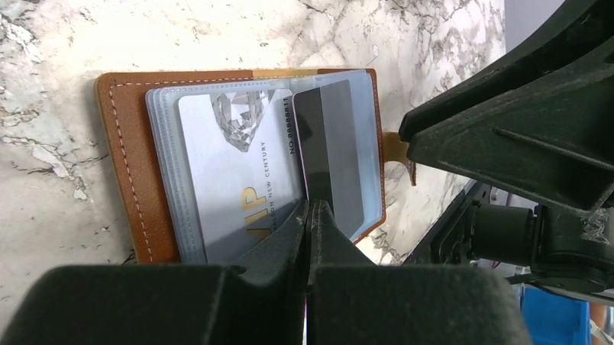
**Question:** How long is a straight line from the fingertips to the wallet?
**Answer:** around 0.085 meters

